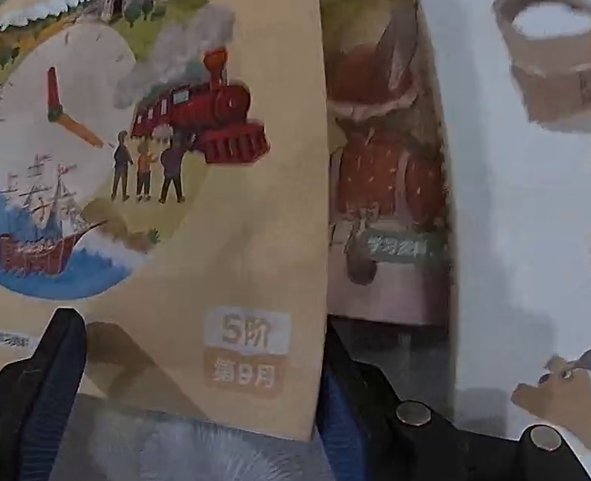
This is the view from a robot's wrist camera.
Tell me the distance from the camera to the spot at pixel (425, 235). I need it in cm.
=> 9.8cm
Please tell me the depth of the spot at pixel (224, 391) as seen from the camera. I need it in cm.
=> 10.2cm
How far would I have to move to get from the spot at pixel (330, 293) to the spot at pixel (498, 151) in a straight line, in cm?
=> 4.7cm
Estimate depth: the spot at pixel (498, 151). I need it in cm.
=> 9.2cm
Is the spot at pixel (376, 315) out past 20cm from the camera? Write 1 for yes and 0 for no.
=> 0
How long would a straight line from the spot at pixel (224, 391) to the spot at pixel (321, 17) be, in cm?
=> 9.2cm
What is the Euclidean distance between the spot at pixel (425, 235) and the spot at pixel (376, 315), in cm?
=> 2.0cm
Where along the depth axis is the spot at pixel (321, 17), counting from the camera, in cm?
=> 10.9cm
